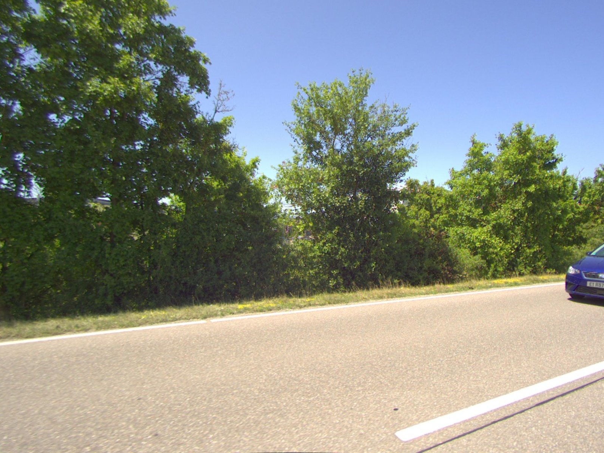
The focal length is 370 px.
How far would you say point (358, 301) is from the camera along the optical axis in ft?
24.7

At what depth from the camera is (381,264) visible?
11.3 metres

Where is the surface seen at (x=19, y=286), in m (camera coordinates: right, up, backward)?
(-5.09, -1.03, -6.60)

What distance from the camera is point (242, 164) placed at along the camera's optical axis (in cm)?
1068

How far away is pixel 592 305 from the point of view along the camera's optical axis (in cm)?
756

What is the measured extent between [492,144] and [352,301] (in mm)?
11021

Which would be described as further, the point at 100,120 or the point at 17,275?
the point at 100,120

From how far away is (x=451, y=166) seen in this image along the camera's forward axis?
696 inches

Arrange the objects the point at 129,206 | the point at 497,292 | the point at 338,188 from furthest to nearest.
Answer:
the point at 338,188
the point at 497,292
the point at 129,206

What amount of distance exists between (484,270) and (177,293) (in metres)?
11.2

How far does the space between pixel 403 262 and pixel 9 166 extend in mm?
10118

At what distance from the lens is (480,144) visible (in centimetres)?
1575

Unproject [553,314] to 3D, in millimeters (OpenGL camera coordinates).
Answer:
(4495, -1519, -6718)

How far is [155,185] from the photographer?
7.65 meters

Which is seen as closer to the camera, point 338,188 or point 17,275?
point 17,275

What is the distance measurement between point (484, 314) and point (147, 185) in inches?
287

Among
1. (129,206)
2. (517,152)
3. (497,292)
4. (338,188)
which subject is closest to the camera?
(129,206)

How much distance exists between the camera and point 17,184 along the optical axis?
23.2 ft

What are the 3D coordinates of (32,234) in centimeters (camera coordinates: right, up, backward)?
(-492, -14, -670)

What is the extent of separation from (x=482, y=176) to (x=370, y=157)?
6632 mm

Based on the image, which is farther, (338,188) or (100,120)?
(338,188)

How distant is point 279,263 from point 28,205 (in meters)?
5.49

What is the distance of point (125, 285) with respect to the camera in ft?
25.0
